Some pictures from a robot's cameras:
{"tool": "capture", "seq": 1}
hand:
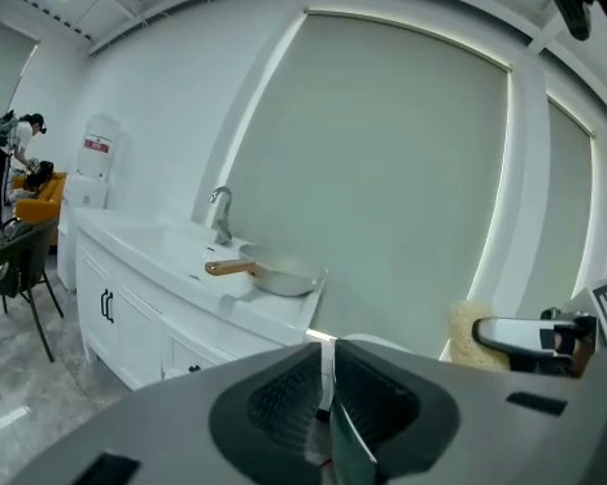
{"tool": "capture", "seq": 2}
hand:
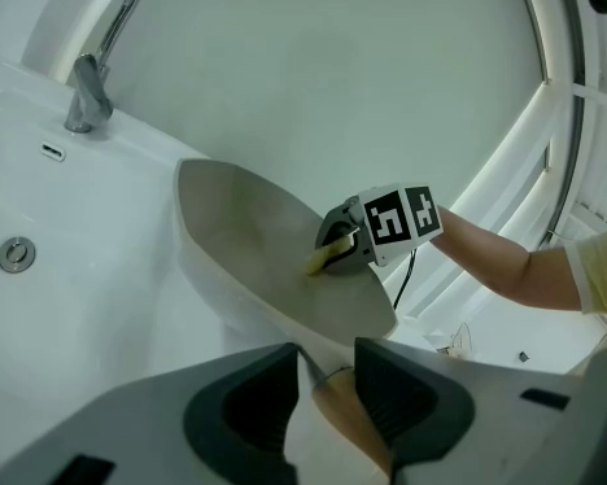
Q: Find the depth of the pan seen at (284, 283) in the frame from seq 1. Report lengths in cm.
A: The depth is 54.6cm.
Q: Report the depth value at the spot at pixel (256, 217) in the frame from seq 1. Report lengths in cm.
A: About 107.7cm.
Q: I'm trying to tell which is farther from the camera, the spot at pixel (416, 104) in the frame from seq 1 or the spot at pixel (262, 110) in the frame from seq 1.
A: The spot at pixel (262, 110) in the frame from seq 1 sits farther back.
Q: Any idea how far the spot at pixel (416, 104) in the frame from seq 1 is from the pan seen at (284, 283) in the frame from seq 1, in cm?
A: approx 119.0cm
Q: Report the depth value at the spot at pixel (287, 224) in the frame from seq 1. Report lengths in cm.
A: The camera is 104.0cm from the spot at pixel (287, 224) in the frame from seq 1.
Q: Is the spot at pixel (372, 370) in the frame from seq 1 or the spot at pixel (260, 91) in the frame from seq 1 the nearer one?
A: It looks like the spot at pixel (372, 370) in the frame from seq 1 is nearer.
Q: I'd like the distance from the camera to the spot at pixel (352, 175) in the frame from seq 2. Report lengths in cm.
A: Somewhere near 62.6cm.
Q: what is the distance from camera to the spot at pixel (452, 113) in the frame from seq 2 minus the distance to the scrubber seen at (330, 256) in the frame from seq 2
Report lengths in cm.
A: Around 25.1cm deeper.
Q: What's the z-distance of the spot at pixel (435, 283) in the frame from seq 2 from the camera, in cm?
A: Depth: 110.8cm.
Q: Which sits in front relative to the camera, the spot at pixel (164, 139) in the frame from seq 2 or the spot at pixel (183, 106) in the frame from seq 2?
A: The spot at pixel (164, 139) in the frame from seq 2, by the look of it.
